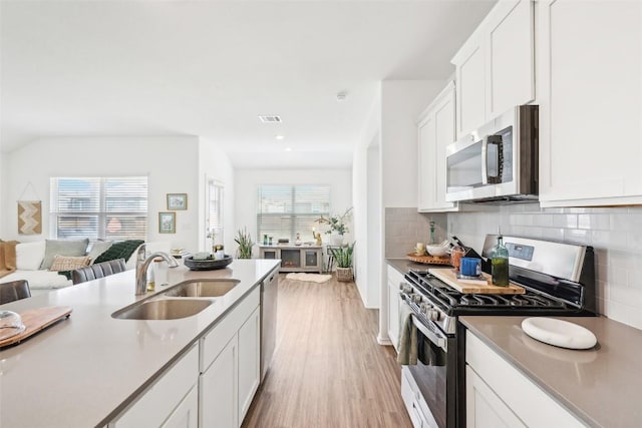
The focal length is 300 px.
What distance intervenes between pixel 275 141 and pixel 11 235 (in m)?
4.71

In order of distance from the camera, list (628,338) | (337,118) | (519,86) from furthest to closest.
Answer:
1. (337,118)
2. (519,86)
3. (628,338)

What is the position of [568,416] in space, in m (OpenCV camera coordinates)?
(0.60, 0.49, 0.71)

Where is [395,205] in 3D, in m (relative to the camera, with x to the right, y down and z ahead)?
(0.74, -0.08, 2.94)

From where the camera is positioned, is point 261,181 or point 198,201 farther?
point 261,181

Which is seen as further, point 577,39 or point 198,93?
point 198,93

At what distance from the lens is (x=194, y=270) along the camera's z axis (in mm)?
2312

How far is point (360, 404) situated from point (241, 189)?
588 cm

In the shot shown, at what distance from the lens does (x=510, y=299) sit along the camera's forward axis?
139 centimetres

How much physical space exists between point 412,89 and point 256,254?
5088 mm

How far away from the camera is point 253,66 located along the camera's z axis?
2678mm

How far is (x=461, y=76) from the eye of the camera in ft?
6.23

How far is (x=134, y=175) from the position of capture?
197 inches

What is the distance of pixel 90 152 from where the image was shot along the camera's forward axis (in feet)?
16.4

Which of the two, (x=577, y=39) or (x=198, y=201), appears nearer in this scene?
(x=577, y=39)

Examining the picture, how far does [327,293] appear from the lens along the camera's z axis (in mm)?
4941

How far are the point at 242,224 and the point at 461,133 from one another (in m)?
5.97

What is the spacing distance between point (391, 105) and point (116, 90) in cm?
295

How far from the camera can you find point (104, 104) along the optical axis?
3.60 m

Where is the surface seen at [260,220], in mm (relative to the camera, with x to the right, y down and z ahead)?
(-1468, 146, 7137)

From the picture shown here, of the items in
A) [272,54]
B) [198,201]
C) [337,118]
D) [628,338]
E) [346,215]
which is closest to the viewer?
[628,338]

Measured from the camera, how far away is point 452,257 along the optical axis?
215 centimetres

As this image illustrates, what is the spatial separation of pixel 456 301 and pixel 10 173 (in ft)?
23.0
